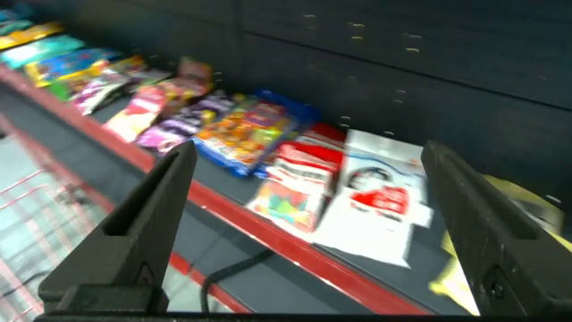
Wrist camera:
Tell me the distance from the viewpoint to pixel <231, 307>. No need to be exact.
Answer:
Close to 0.81 meters.
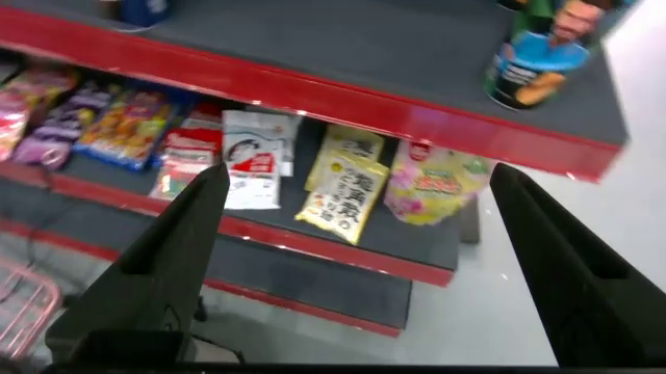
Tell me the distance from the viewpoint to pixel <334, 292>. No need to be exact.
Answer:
Close to 1.04 meters.
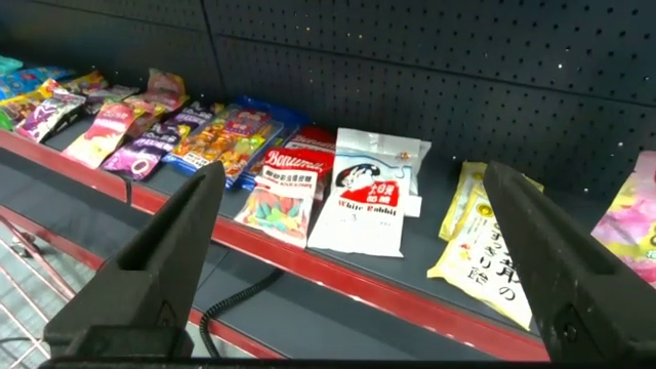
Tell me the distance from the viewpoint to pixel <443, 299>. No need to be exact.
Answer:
Close to 0.44 meters.
